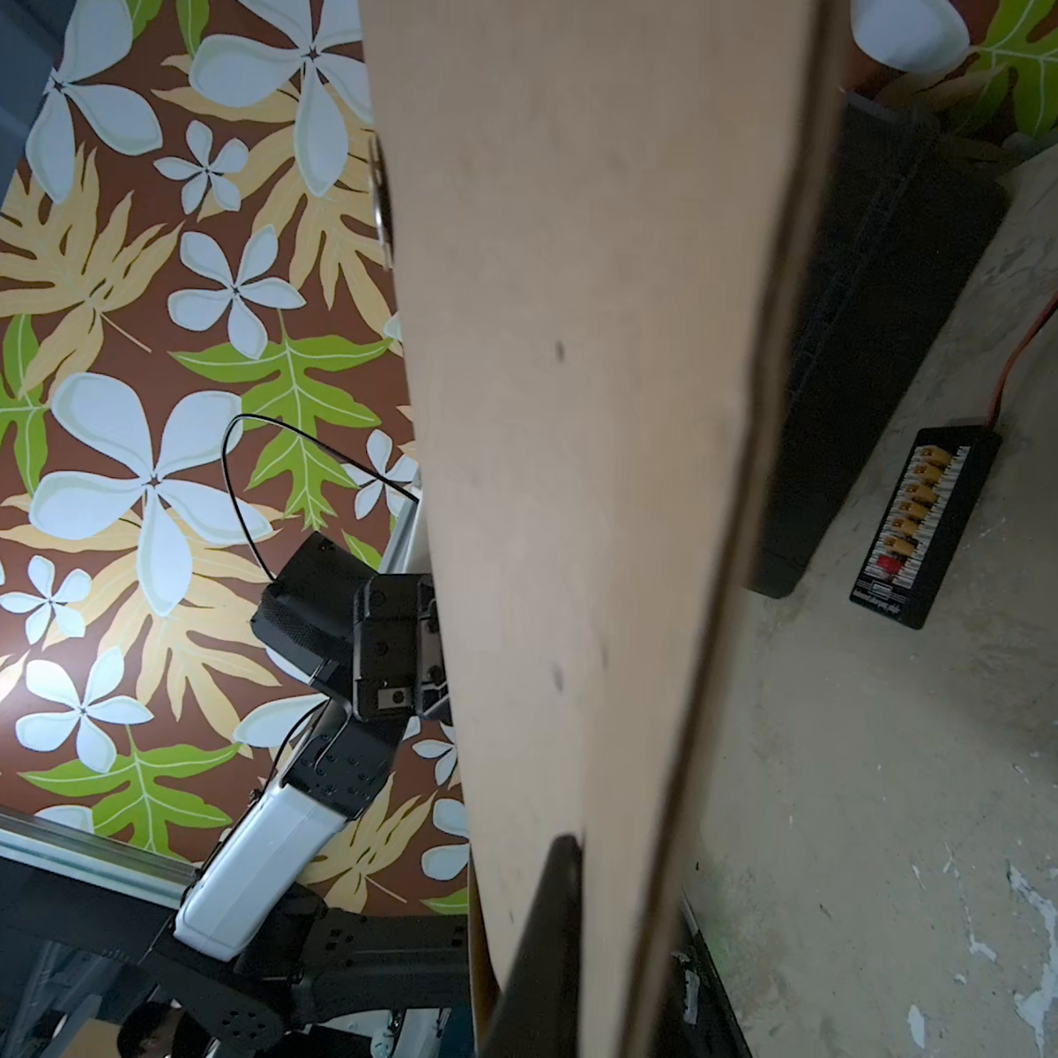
open gripper how much for the black charging board? Use a full sentence.
A gripper closing on the black charging board needs an opening of about 5.9 cm.
Could you estimate how far the black charging board is from the camera? Use a full sentence.
The scene depth at the black charging board is 44.1 cm.
